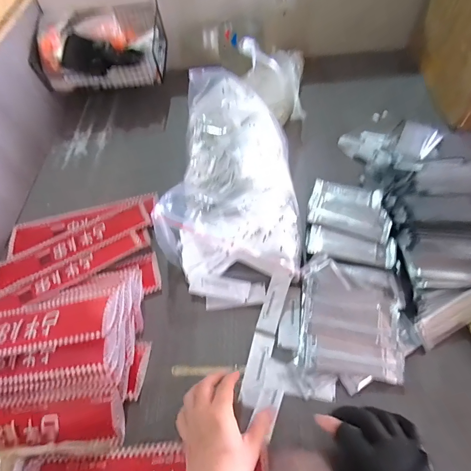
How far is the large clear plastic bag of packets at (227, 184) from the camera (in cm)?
53.9
